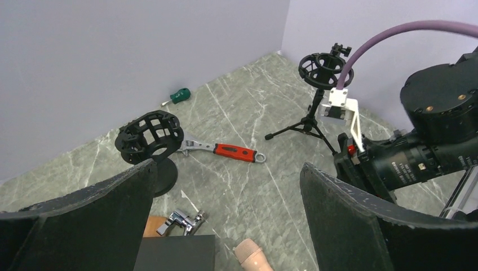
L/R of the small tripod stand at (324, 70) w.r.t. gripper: right
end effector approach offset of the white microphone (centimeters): 3.2
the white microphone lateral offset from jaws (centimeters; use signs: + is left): -2.7
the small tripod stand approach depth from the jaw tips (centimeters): 27.1
